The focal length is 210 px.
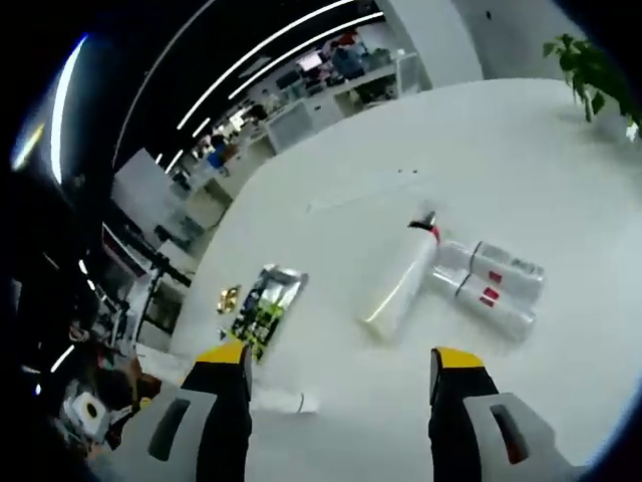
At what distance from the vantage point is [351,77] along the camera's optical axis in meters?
2.055

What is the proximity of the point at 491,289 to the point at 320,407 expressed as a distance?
21.2 centimetres

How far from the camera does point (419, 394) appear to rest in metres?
0.153

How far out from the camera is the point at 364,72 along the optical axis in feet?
6.714

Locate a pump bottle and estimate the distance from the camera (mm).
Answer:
[399, 283], 197 mm

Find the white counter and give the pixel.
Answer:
(562, 181)

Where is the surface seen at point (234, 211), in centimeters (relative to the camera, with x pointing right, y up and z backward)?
(-38.6, 15.6, -75.2)

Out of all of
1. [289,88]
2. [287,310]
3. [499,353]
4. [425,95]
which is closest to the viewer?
[499,353]

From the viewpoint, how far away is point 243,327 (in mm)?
326

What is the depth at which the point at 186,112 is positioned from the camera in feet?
11.578

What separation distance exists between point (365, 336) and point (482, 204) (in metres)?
0.230

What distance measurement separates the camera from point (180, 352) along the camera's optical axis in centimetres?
39.9

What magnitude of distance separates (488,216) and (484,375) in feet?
0.756

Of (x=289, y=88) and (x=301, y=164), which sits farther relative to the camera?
(x=289, y=88)

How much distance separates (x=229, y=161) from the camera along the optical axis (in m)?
2.293

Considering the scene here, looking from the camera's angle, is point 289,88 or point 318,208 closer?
point 318,208

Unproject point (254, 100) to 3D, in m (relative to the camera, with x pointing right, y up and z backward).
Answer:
(-2.118, 4.021, -4.328)

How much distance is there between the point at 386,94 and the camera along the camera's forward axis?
8.192 ft

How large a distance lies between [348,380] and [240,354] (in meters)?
0.149
